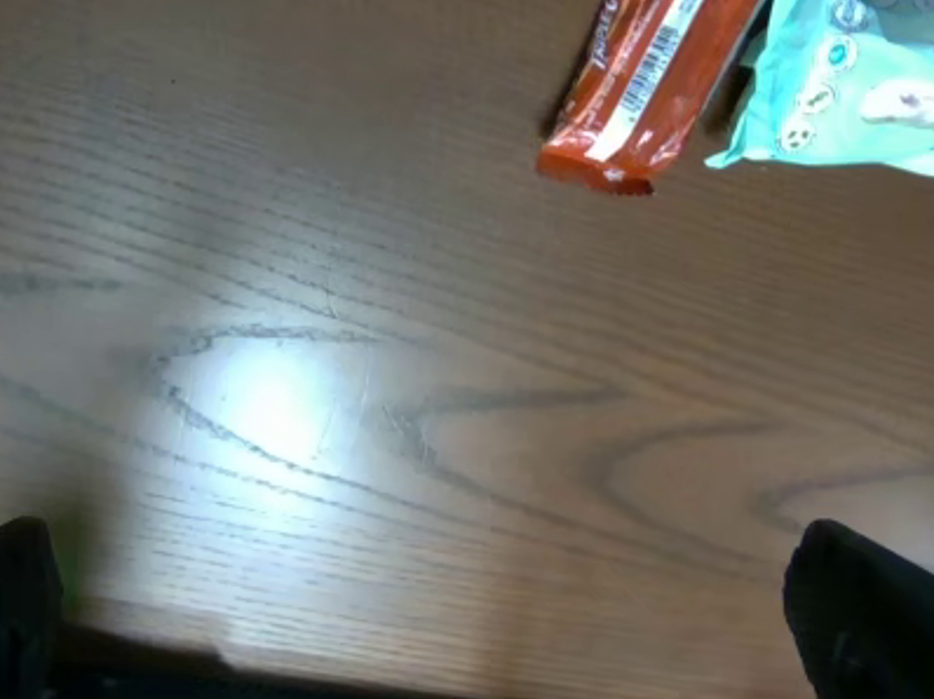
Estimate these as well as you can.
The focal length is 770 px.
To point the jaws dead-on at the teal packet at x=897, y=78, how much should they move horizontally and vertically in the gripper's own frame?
You'd move 16.4 cm to the right and 2.4 cm up.

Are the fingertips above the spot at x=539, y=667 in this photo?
Yes.

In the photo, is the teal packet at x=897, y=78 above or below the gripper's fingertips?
In the photo, the teal packet at x=897, y=78 is above the gripper's fingertips.

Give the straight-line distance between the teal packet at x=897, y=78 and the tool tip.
Looks like 25.6 cm.

